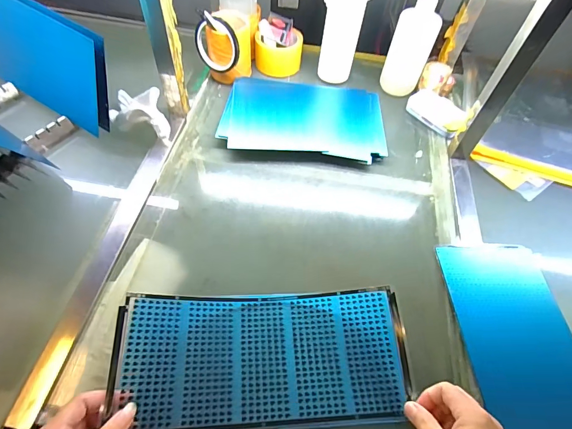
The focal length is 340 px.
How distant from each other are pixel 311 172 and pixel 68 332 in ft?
1.304

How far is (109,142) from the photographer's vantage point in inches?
22.57

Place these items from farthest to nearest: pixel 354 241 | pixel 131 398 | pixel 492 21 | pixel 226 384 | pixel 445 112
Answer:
pixel 492 21, pixel 445 112, pixel 354 241, pixel 226 384, pixel 131 398

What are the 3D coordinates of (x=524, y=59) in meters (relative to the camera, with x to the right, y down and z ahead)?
(0.310, -0.202, 0.451)

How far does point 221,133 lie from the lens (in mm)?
577

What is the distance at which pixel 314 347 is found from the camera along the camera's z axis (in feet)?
1.344

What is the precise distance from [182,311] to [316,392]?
179 millimetres

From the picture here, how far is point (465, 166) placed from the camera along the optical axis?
597 millimetres

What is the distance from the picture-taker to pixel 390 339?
404 millimetres

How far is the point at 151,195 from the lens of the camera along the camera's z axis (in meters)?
0.523

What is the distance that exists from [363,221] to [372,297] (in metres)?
0.130

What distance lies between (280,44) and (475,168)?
0.433 meters

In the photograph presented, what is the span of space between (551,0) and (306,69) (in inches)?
16.27

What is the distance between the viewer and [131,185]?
0.534 m

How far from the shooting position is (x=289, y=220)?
0.523m

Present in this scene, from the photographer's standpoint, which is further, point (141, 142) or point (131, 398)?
point (141, 142)

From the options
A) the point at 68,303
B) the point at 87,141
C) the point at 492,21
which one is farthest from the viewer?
the point at 492,21

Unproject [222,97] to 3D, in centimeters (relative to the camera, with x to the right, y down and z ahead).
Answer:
(-12.1, -22.5, 66.2)

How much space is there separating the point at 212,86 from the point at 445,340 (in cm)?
59.4

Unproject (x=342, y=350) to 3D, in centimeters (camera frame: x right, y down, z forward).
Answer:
(6.7, 16.0, 40.6)

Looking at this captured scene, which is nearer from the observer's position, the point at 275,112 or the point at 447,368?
the point at 447,368

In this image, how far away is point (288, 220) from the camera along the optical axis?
1.715ft
